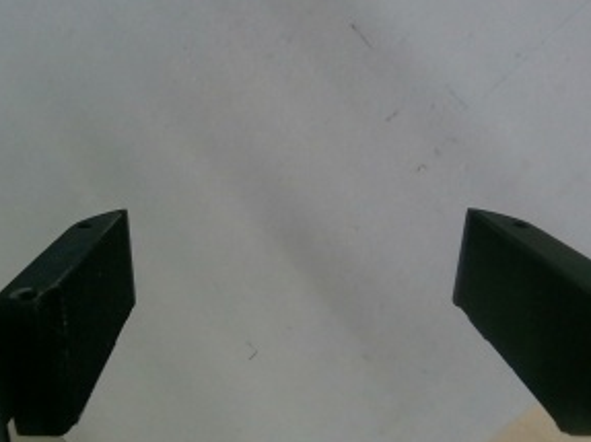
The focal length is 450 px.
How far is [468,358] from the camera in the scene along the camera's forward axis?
0.215 m

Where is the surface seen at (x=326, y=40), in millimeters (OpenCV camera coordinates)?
(14, -84, 207)

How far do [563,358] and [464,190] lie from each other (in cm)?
14.4

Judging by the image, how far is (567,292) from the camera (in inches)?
2.96

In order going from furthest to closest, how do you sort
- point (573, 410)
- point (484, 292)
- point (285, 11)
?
point (285, 11) > point (484, 292) > point (573, 410)

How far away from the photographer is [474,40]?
20.9 cm

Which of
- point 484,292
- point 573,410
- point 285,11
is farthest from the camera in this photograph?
point 285,11

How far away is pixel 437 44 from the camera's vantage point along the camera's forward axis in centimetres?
20.8

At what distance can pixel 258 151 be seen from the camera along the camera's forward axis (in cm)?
20.8

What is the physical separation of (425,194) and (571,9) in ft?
0.344

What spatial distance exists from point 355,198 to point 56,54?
0.158 m

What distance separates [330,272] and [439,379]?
0.231 ft

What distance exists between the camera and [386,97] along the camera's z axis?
20.9cm

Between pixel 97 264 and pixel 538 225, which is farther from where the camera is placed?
pixel 538 225

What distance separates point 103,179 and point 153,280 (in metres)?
0.054

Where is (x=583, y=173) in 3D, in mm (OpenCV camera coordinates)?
(129, -22, 213)

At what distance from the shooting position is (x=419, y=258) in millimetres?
212

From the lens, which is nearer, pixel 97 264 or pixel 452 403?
pixel 97 264

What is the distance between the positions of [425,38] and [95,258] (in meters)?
0.183

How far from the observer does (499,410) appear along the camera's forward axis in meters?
0.216

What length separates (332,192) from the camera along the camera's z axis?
0.210 metres

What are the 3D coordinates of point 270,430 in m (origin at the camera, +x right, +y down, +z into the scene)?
(-0.012, 0.099, 0.213)
